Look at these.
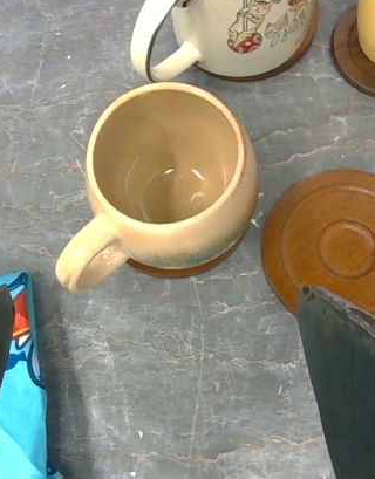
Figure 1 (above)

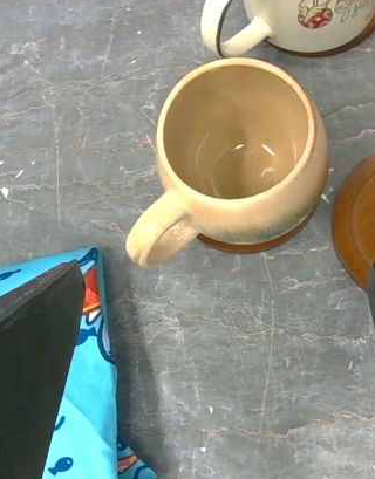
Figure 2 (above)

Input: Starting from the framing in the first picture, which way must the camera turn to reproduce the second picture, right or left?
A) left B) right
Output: A
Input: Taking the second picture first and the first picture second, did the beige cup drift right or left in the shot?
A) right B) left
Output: B
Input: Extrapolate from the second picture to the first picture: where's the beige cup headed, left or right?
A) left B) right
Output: A
